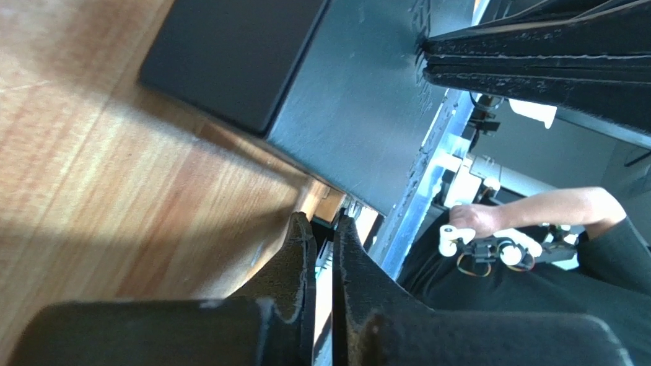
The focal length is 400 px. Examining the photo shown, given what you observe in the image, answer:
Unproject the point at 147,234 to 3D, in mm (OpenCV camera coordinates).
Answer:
(-36, 10, 81)

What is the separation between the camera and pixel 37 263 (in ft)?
0.20

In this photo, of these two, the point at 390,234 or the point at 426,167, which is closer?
the point at 390,234

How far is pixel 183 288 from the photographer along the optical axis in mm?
103

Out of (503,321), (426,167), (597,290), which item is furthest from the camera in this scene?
(597,290)

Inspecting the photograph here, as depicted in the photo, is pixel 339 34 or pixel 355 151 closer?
pixel 339 34

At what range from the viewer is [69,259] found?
0.07 meters

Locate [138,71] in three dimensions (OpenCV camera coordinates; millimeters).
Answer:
(-29, -18, 62)

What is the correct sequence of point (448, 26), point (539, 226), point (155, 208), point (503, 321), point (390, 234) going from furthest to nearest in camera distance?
point (539, 226)
point (390, 234)
point (448, 26)
point (155, 208)
point (503, 321)

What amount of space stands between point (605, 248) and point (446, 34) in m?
0.94

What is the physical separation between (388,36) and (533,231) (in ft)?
3.27

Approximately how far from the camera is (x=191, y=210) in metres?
0.09

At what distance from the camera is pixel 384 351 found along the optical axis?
0.102 feet

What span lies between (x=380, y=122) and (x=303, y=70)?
0.05 meters

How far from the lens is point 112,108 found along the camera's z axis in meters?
0.06

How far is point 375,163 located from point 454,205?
1.01m

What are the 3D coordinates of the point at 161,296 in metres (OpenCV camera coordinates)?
(-0.039, 0.027, 0.096)

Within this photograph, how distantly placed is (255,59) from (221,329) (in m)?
0.04

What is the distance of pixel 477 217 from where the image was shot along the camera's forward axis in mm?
967

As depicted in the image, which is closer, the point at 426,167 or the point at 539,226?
the point at 426,167

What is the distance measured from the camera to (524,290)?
830 mm

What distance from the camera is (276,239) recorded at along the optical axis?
0.492 feet

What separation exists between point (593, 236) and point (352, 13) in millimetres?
992
